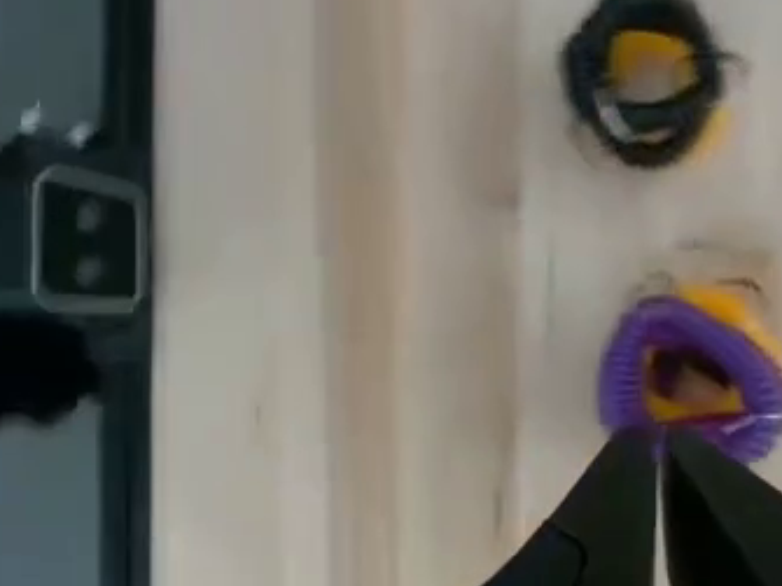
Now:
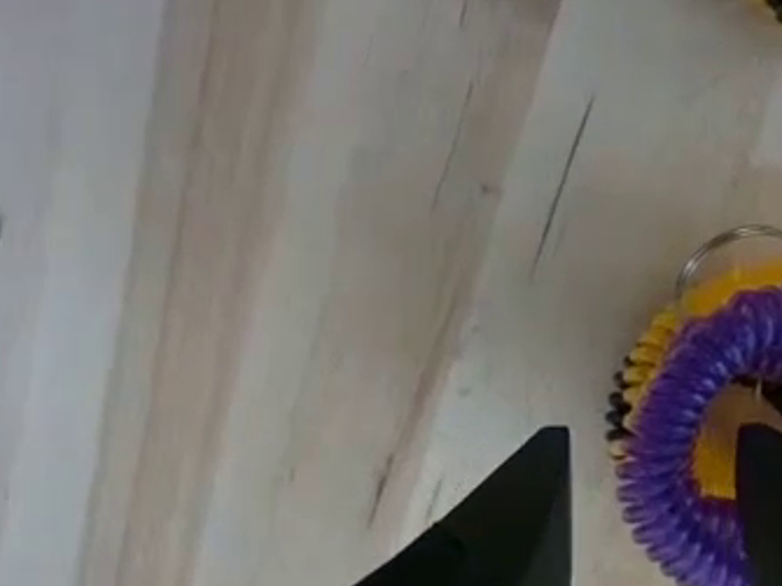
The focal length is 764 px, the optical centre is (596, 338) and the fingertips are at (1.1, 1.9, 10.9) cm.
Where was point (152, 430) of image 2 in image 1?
[357, 514]
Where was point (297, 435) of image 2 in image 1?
[440, 493]
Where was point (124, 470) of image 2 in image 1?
[346, 544]
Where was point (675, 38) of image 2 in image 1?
[585, 195]
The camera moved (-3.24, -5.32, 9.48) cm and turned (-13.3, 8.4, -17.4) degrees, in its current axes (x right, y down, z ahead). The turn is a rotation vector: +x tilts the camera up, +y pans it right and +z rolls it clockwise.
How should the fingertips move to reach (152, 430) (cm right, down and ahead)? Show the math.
In image 1: (357, 514)
Lens distortion: small
Corrected for the turn = (357, 514) rotated by (13.3, -8.4, 17.4) degrees = (216, 241)
Disparity in y = 241 - 430 = -189 px
Pixels from centre = 241 - 338 = -97 px
Depth = (focal length · move down - pixels from centre · move ahead) / disparity = (764 · (-5.32) - (-97) · 9.48) / (-189) = (-4064.48 - (-919.56)) / (-189) = -3144.92 / (-189) = 16.6 cm
Right of the camera = (x - centre x) · depth / focal length = (152 - 596) · 16.6 / 764 = -9.6 cm
Down from the camera = (y - centre y) · depth / focal length = (430 - 338) · 16.6 / 764 = 2.0 cm
From the fingertips = (right, down, depth) - fingertips = (-9.6, 2.0, 16.6) - (1.1, 1.9, 10.9) = (-10.7, 0.1, 5.7) cm
Between the fingers? no
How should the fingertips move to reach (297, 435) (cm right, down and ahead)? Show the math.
In image 1: (440, 493)
Lens distortion: small
Corrected for the turn = (440, 493) rotated by (13.3, -8.4, 17.4) degrees = (309, 246)
Disparity in y = 246 - 435 = -189 px
Pixels from centre = 246 - 338 = -92 px
Depth = (focal length · move down - pixels from centre · move ahead) / disparity = (764 · (-5.32) - (-92) · 9.48) / (-189) = (-4064.48 - (-872.16)) / (-189) = -3192.32 / (-189) = 16.9 cm
Right of the camera = (x - centre x) · depth / focal length = (297 - 596) · 16.9 / 764 = -6.6 cm
Down from the camera = (y - centre y) · depth / focal length = (435 - 338) · 16.9 / 764 = 2.1 cm
From the fingertips = (right, down, depth) - fingertips = (-6.6, 2.1, 16.9) - (1.1, 1.9, 10.9) = (-7.7, 0.2, 6.0) cm
Between the fingers? no
